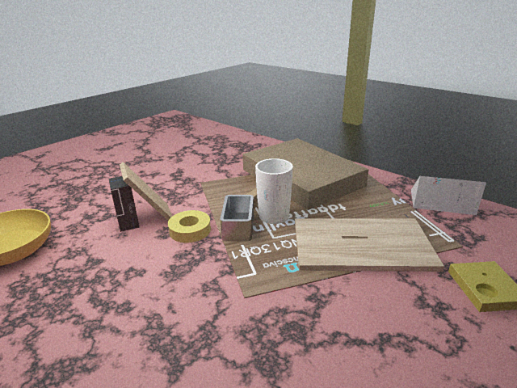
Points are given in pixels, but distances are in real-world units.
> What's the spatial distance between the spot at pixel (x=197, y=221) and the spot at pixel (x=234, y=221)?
8.6 centimeters
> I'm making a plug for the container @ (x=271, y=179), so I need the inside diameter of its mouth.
5.5 centimeters
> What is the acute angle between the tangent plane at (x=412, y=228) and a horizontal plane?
0°
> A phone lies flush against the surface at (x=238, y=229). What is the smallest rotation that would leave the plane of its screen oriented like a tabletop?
90°
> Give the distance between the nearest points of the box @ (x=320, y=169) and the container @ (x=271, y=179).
3.1 centimeters
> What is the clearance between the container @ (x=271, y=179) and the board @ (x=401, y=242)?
1.5 centimeters
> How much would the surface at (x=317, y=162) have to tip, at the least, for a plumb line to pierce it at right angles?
0°
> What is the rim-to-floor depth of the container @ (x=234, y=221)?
3.3 centimeters
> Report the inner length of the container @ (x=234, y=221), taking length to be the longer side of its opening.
7.5 centimeters
